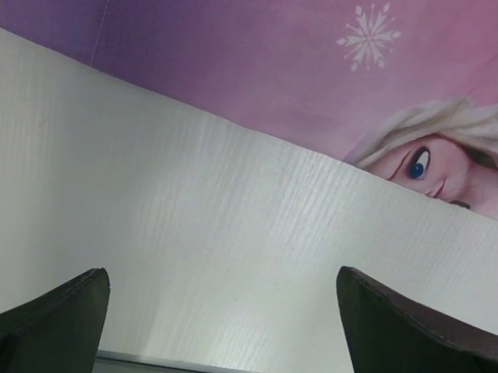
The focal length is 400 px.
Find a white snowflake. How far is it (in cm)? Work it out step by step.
Pixel: (369, 40)
Edge pixels: (338, 40), (400, 33)
Apparent size = √((400 - 338)² + (40 - 33)²) = 62 px
True size ≈ 3.5 cm
Depth = focal length · true size / apparent size = 400 · 3.5 / 62 = 22.6 cm
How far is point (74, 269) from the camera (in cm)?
26.5
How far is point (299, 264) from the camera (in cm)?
28.0
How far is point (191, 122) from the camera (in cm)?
22.9
